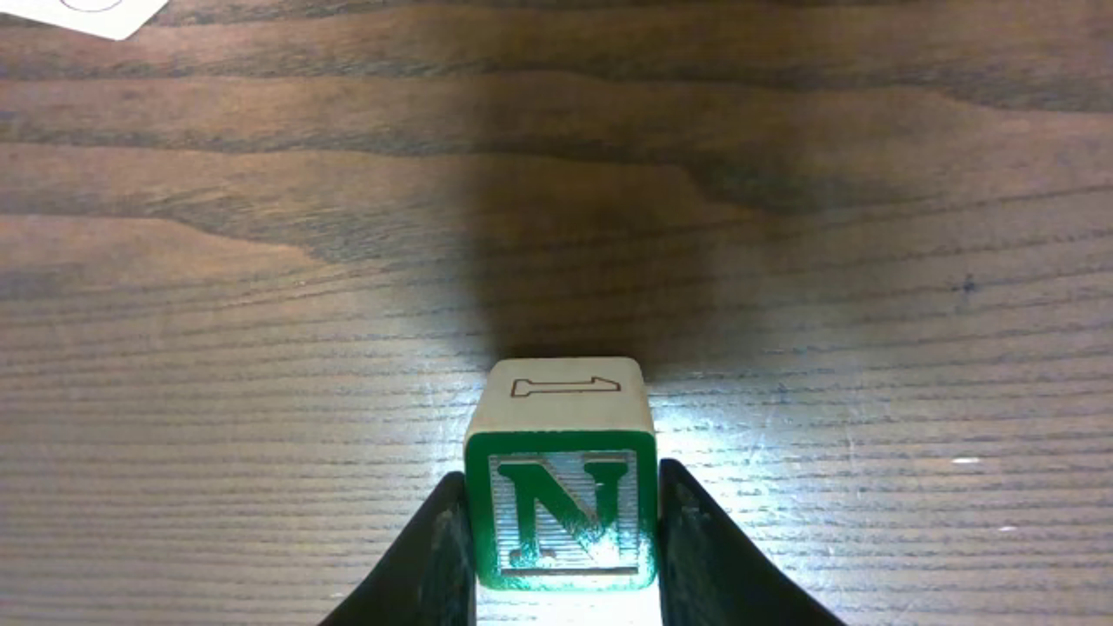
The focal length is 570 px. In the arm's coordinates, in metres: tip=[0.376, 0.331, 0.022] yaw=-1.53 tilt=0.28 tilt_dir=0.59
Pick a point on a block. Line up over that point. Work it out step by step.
Block: at (559, 442)
Spot straight below the gripper: (549, 517)
Gap right in the picture ≈ 0.002 m
Gap up in the picture ≈ 0.014 m
Picture right, in the arm's axes = (cos(yaw), sin(yaw)) = (cos(-1.53), sin(-1.53)) = (0.041, -0.999)
Picture up, in the arm's axes = (-sin(yaw), cos(yaw)) = (0.999, 0.041)
Move = gap right × picture right + gap up × picture up = 0.002 × (0.041, -0.999) + 0.014 × (0.999, 0.041) = (0.014, -0.001) m
Goal = tip + move = (0.376, 0.331) + (0.014, -0.001) = (0.390, 0.330) m
Length of the move = √(0.014² + (-0.001)²) = 0.014 m
Lined up before the move (within 0.02 m)? 0.014 < 0.02, so yes
